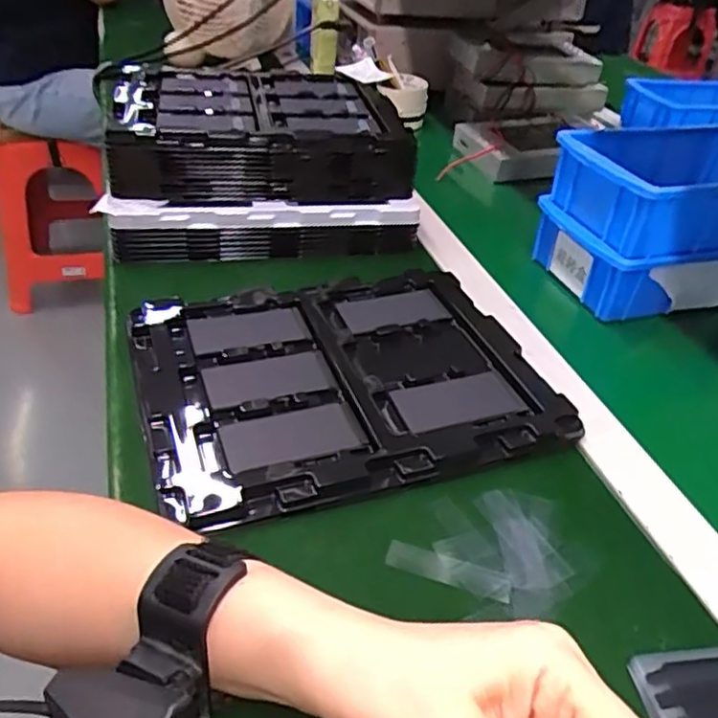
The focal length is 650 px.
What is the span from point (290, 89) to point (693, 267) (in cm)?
44.1

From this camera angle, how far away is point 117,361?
1.521 ft

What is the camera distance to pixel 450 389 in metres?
0.47

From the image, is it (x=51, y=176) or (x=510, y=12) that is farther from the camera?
(x=51, y=176)

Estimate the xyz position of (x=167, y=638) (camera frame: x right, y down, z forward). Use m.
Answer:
(-0.076, 0.111, 0.257)

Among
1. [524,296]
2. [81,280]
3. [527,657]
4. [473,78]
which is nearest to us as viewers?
[527,657]

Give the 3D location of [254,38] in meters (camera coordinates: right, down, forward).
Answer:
(-0.166, -0.506, 1.025)

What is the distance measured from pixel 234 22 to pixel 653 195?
0.79 meters

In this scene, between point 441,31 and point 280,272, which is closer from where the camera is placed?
point 280,272

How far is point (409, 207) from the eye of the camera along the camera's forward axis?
62.6 cm

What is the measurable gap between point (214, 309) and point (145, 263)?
4.59 inches

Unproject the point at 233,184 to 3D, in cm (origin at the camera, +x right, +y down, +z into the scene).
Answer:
(-11.3, -15.7, 58.4)

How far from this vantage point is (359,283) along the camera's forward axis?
0.56 meters

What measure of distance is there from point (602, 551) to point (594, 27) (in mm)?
1689

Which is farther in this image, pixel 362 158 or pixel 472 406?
pixel 362 158

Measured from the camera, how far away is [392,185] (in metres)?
0.64

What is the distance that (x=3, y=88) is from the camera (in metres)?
1.43

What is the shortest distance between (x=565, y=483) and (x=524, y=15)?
85.0 centimetres

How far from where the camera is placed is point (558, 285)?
0.63 meters

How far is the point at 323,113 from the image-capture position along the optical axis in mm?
648

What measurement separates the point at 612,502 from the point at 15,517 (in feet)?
1.09

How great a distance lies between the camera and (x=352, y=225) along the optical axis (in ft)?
2.02

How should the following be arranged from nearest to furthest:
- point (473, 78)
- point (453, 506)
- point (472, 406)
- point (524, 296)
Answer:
1. point (453, 506)
2. point (472, 406)
3. point (524, 296)
4. point (473, 78)
